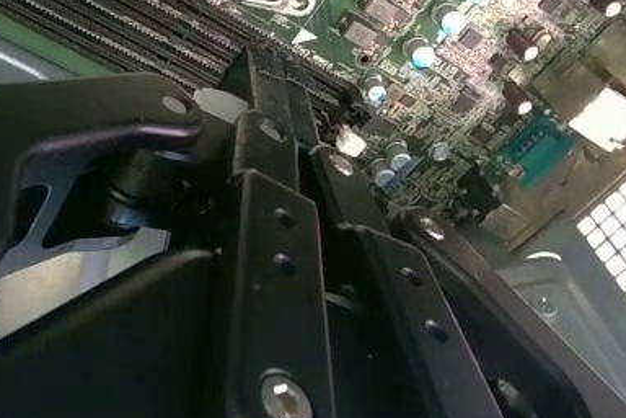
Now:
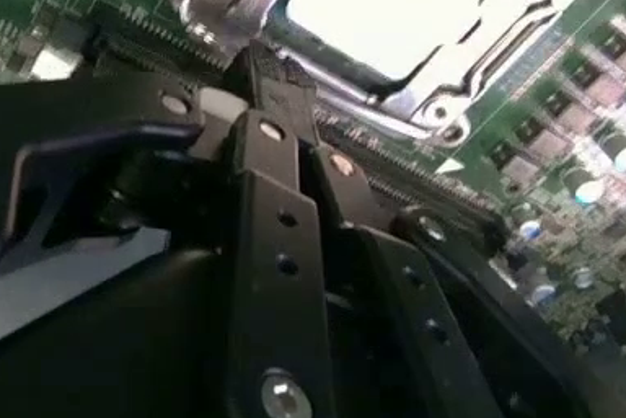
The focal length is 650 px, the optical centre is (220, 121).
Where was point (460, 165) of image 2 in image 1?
[313, 36]
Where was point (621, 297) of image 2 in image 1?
[476, 171]
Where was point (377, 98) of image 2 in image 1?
out of view
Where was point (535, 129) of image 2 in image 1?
out of view
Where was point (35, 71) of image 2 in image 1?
out of view
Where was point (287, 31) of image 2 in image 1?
out of view
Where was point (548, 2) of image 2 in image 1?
out of view
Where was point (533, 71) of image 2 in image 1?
out of view
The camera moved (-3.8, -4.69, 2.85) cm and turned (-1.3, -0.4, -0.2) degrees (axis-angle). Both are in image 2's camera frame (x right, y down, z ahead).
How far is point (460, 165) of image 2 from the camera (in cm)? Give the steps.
In image 1: (313, 36)
Lens distortion: small
With the camera's turn undone = (313, 36) rotated by (1.3, 0.4, 0.2) degrees = (318, 21)
Parallax in y = 21 - 165 = -144 px
Pixels from centre = 21 - 121 = -100 px
Depth = (focal length * move down - pixels from centre * move ahead) / parallax = (650 * (-4.69) - (-100) * 2.85) / (-144) = (-3048.5 - (-285)) / (-144) = -2763.5 / (-144) = 19.2 cm
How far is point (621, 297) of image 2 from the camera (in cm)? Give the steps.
In image 1: (476, 171)
Lens distortion: too large to triangulate
Estimated depth: about 22.1 cm
